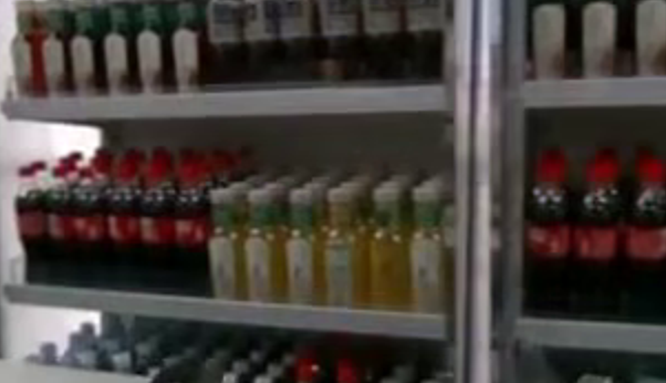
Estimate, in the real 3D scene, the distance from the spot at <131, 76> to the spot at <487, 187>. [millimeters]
Roughly 721 mm.
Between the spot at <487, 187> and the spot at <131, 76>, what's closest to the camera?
The spot at <487, 187>.
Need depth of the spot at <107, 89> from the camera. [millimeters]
Roughly 1404 mm.
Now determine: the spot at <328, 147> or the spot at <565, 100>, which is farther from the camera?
The spot at <328, 147>.
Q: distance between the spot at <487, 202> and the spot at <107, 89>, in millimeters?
Roughly 777 mm.
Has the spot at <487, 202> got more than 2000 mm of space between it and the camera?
No.
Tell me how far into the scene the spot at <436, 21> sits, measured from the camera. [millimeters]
Roughly 1165 mm.
